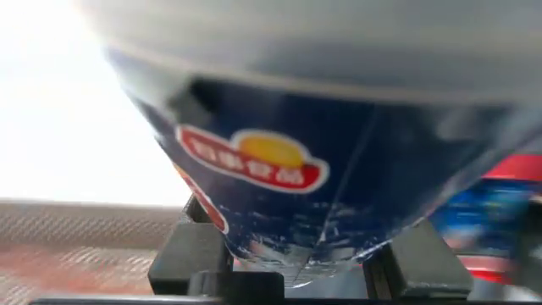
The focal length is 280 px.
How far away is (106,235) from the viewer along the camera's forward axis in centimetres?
34.7

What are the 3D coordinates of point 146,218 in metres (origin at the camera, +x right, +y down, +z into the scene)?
(-0.155, 0.078, 0.346)

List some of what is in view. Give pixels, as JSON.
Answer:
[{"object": "can", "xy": [322, 169]}]

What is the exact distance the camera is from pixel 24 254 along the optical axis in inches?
13.28

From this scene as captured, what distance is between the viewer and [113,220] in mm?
343

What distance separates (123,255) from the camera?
1.160 feet

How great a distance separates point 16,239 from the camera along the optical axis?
333 mm

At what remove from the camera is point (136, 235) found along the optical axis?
35.0 cm

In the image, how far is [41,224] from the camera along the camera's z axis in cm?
33.6

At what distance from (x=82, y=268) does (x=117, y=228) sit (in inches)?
2.83

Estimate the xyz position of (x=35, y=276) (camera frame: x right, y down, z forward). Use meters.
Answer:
(-0.293, 0.150, 0.341)

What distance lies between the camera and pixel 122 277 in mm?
355

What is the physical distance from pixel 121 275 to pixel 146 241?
0.057 m
